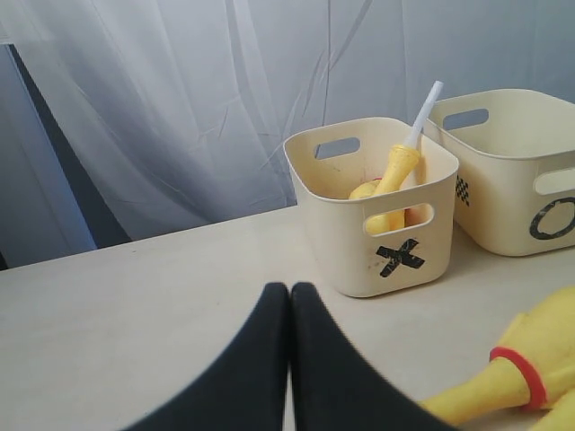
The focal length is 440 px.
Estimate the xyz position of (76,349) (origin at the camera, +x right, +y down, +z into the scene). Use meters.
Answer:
(-0.256, 0.189, 0.546)

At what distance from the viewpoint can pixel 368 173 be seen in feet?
2.333

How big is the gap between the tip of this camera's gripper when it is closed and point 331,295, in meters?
0.449

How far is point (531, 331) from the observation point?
385mm

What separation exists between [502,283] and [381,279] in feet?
0.475

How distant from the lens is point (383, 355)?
463 millimetres

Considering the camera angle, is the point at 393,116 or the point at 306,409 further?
the point at 393,116

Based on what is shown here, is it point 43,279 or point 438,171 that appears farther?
point 43,279

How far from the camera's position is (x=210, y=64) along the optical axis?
32.02 inches

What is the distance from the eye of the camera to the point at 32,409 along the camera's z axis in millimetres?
475

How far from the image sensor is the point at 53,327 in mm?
593

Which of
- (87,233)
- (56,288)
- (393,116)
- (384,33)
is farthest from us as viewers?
(87,233)

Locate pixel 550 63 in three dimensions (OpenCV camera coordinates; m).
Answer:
(0.528, -0.265, 0.895)

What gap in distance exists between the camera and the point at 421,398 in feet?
1.357

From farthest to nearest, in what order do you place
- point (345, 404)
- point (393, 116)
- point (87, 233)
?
point (87, 233)
point (393, 116)
point (345, 404)

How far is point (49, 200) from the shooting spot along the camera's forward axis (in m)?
1.020

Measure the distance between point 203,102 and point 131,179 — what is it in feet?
0.869

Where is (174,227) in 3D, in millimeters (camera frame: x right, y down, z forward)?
(-269, 77, 1069)

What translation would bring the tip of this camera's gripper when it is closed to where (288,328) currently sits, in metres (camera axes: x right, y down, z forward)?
(-0.001, -0.004, -0.026)

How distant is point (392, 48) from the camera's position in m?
0.831

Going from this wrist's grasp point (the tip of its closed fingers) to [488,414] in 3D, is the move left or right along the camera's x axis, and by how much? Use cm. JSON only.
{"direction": "right", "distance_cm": 17.3}

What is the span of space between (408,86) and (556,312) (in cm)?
57.3

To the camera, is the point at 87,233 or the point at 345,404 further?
the point at 87,233

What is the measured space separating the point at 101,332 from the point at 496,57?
2.758 ft

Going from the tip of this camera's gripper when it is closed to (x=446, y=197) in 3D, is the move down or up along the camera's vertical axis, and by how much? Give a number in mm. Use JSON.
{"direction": "up", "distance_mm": 29}

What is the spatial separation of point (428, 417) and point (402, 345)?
440 millimetres

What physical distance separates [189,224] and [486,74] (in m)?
0.723
